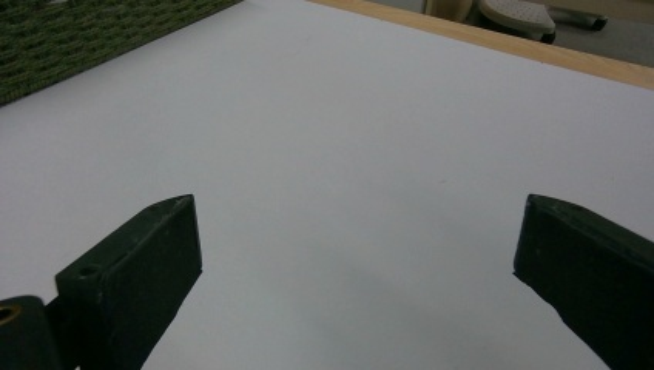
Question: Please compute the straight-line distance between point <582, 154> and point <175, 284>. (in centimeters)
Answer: 30.0

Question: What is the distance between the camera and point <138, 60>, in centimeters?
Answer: 39.5

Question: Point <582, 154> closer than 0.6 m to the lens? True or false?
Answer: True

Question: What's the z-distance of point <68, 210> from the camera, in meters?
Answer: 0.245

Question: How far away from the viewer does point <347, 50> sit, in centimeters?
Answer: 38.9

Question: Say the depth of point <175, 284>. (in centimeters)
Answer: 8.1

